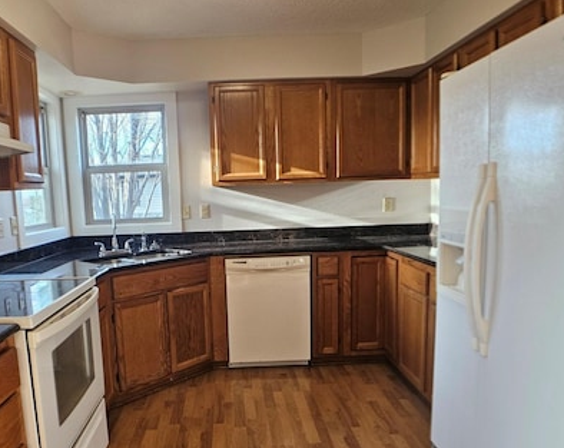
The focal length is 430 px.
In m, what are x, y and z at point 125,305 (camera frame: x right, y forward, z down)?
(-0.97, 2.52, 0.51)

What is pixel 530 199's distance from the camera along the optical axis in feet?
4.69

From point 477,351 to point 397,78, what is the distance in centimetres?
227

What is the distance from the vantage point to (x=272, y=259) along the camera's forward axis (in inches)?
119

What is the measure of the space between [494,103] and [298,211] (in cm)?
211

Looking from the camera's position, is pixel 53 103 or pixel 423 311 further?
pixel 53 103

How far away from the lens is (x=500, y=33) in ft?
7.78

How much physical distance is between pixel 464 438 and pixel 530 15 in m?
1.88

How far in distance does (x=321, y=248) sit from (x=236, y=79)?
4.44 feet

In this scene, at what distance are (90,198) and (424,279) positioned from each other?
2523mm

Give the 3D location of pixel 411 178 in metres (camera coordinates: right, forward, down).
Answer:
(0.93, 3.37, -0.33)

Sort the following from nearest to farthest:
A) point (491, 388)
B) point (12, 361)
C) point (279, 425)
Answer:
1. point (12, 361)
2. point (491, 388)
3. point (279, 425)

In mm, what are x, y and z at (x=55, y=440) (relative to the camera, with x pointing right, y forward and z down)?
(-858, 1481, 818)

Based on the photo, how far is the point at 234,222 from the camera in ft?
11.5

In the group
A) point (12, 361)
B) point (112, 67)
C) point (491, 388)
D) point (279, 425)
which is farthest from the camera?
point (112, 67)

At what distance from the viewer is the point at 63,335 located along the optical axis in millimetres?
1584

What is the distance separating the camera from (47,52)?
2.25 m

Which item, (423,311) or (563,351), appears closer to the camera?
(563,351)

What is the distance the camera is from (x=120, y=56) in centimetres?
291

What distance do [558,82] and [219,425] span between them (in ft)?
7.00

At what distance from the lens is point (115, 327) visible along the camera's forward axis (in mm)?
2462

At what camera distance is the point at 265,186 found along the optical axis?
353 cm

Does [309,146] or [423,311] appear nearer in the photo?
[423,311]
